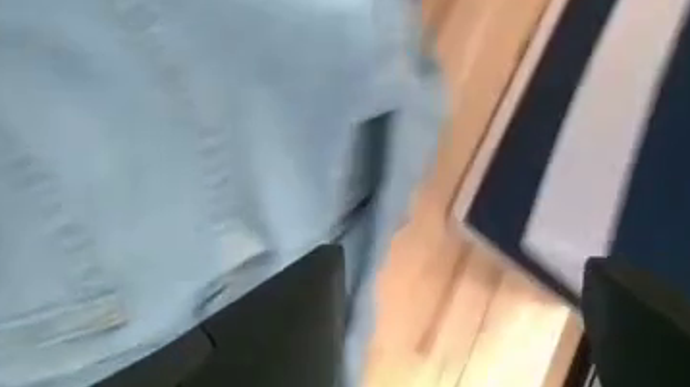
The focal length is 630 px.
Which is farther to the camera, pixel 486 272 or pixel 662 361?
pixel 486 272

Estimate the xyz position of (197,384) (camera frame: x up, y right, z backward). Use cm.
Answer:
(-1.9, -1.4, -6.2)

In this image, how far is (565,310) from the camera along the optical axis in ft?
1.90

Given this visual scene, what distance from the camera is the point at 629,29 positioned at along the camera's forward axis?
39.5 centimetres

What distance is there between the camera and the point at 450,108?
465 millimetres

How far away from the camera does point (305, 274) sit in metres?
0.09

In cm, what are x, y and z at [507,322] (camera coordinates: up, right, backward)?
(-11.3, 14.4, -53.6)

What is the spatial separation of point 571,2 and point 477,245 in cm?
20.5

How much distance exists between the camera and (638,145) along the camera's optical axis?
0.34 m

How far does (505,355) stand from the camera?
0.54 metres

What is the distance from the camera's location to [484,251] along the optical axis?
50.8 cm

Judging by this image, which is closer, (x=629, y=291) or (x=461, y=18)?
(x=629, y=291)

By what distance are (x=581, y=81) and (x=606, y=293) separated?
35.5 cm

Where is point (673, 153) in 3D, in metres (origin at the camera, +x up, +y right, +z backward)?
(0.022, 0.179, -0.322)

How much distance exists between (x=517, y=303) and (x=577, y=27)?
0.24 meters

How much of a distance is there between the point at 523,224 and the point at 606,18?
15.9cm

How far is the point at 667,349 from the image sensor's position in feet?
0.25

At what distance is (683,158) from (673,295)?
27.1 centimetres

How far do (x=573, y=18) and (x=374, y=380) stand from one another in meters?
0.31

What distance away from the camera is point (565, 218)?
1.225 feet

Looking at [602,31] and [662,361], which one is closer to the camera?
[662,361]
